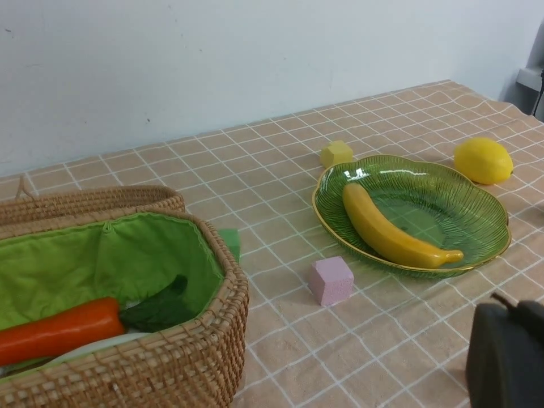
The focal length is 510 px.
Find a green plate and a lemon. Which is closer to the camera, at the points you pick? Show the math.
Green plate: at (454, 209), depth: about 70.6 cm
Lemon: at (483, 160), depth: about 78.5 cm
Depths: 70.6 < 78.5
Closer: green plate
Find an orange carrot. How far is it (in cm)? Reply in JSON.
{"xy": [34, 337], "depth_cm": 41.4}
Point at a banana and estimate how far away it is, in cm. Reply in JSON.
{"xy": [391, 237], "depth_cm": 60.2}
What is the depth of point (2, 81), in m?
0.648
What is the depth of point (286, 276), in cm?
59.0
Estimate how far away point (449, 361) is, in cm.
50.9
